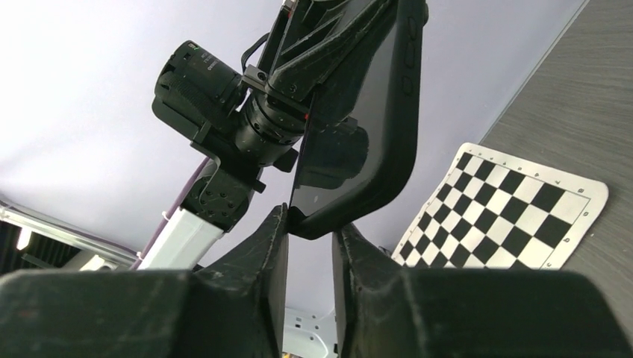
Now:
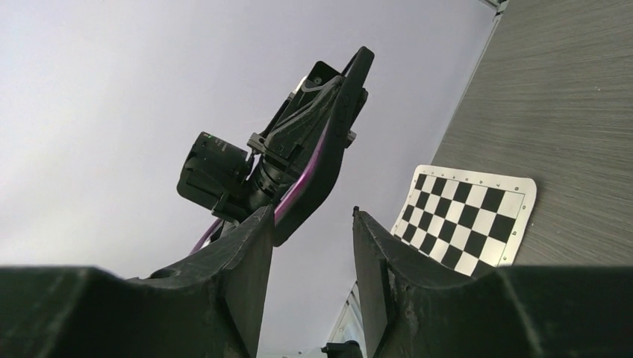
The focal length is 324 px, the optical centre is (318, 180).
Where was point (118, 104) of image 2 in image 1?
[155, 37]
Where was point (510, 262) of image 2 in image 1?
[555, 269]
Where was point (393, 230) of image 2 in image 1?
[424, 207]
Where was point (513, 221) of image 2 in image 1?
[568, 226]
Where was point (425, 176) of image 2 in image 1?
[470, 156]
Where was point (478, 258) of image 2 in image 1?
[517, 257]
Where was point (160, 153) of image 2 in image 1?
hidden
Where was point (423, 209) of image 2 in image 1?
[462, 192]
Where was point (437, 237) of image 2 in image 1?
[473, 225]
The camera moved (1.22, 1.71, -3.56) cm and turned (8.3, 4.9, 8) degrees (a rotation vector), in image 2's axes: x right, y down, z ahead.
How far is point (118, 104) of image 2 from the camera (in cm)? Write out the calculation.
Same point in image 1: (155, 37)
Lens distortion: small
Without the rotation = (155, 37) rotated by (-8.3, -4.9, -8) degrees = (112, 110)
Shift in x = 112 - 118 = -6 px, too small to triangulate
Estimated depth: about 64.1 cm
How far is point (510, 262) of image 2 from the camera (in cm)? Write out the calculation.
Same point in image 1: (555, 269)
Lens distortion: small
Without the rotation = (555, 269) rotated by (-8.3, -4.9, -8) degrees = (537, 283)
Shift in x = 537 - 510 = 27 px
Pixels from centre = 537 - 318 = 219 px
Depth = (focal length * move right - pixels from centre * move ahead) / shift = (324 * 1.22 - 219 * (-3.56)) / 27 = (395.28 - (-779.64)) / 27 = 1174.92 / 27 = 43.5 cm
